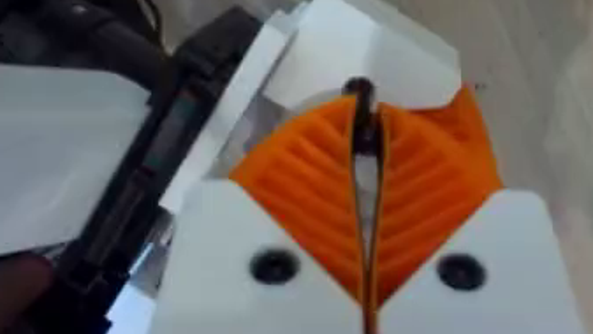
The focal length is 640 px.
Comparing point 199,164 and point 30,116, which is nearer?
point 30,116

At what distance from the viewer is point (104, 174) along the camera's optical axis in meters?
0.200

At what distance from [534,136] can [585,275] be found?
0.100 m

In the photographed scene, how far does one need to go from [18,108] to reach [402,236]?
3.81 inches

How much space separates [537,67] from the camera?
36.1 centimetres

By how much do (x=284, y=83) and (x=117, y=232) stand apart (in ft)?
0.257

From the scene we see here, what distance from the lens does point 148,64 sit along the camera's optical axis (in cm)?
20.3

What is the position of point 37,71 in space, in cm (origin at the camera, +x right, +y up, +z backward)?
(-6.6, 2.5, -16.9)

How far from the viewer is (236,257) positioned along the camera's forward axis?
12.4cm

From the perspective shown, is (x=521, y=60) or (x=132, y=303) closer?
(x=132, y=303)

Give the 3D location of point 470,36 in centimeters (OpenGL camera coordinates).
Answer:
(10.1, 7.6, -36.2)

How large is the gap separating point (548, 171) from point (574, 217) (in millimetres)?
35

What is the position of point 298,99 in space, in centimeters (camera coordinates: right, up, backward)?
(0.1, 2.1, -19.8)

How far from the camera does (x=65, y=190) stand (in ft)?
0.629

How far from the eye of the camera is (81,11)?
0.205 m

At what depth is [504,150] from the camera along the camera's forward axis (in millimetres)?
385

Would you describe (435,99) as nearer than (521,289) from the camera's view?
No

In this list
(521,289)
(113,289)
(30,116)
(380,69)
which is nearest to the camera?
(521,289)

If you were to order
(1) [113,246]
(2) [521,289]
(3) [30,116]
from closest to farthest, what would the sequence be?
(2) [521,289] → (3) [30,116] → (1) [113,246]

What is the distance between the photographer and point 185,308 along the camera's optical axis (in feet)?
0.376

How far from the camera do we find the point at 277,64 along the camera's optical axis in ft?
0.624

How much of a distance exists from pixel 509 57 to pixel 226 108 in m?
0.228

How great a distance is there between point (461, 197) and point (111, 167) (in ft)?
0.360
